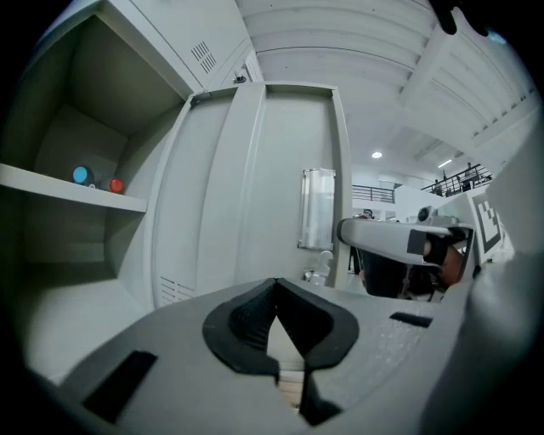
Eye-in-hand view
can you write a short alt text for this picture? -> a fisheye wrist-camera view of a robot gripper in front of an open grey metal locker.
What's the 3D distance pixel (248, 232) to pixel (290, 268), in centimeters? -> 6.5
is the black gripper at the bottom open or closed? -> the gripper looks partly open, with a gap between its black fingers.
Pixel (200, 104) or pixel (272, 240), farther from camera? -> pixel (200, 104)
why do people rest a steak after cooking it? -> resting lets the juices settle back into the meat so fewer run out when it's cut.
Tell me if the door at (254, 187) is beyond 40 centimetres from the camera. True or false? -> False
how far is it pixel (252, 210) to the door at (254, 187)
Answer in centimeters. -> 2.8
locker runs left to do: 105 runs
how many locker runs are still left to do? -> there are 105 runs left to do.
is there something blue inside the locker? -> yes, there's a small blue round item in there.
